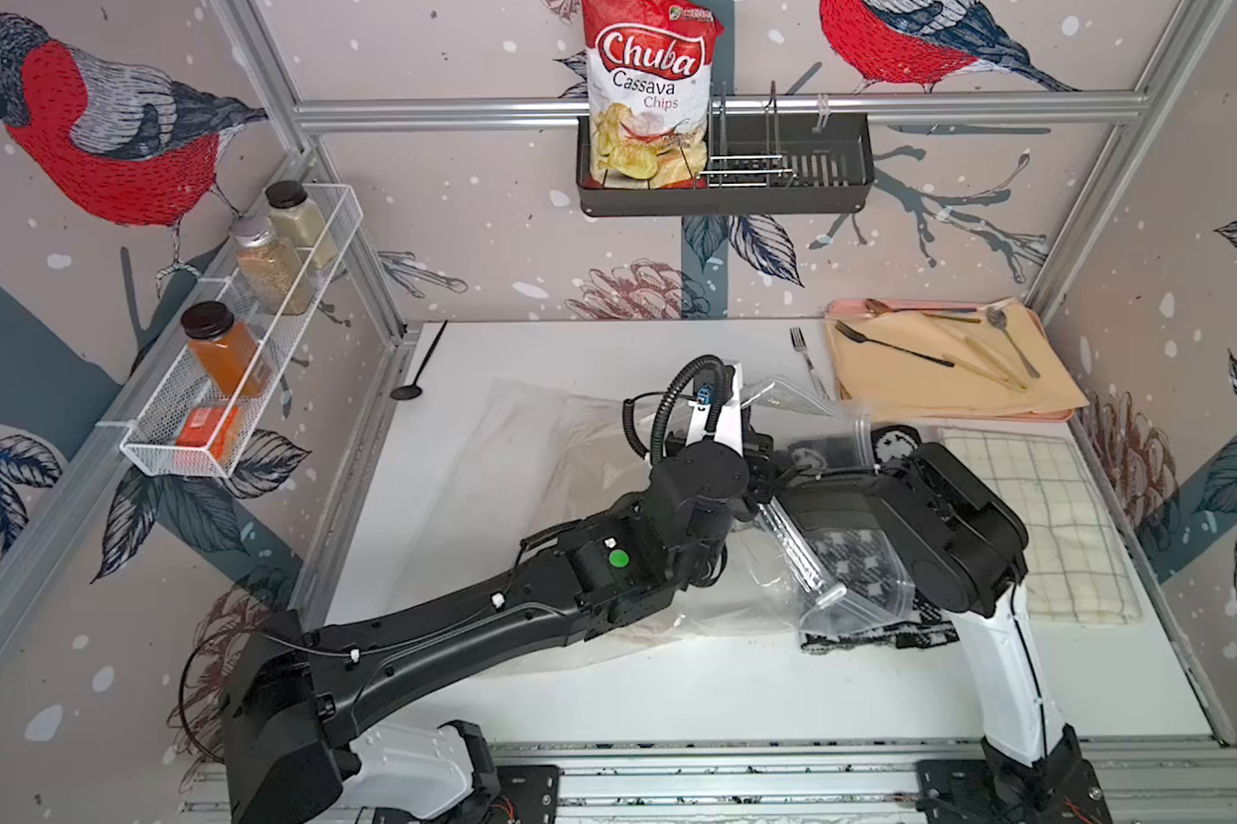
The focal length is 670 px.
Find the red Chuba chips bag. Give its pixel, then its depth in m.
(649, 52), 0.797 m
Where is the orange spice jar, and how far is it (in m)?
(218, 337), 0.667 m
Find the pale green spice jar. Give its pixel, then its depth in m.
(293, 215), 0.818 m
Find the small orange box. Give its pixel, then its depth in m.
(202, 427), 0.682 m
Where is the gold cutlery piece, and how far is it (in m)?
(1001, 373), 1.151 m
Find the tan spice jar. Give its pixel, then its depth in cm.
(271, 268), 76.2 cm
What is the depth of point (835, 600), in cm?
65.7
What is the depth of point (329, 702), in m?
0.406
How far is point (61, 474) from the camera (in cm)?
61.2
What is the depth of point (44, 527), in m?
0.572
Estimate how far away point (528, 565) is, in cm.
50.3
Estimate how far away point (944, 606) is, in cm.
57.8
